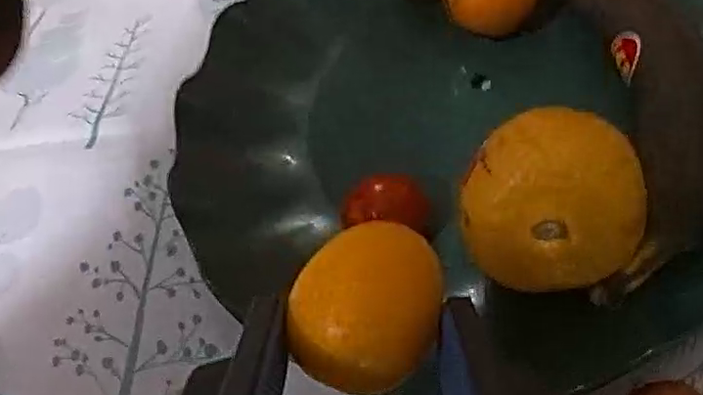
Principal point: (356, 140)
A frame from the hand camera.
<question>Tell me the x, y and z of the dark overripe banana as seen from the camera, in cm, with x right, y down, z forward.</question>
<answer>[10.1, -2.7, 17.3]</answer>
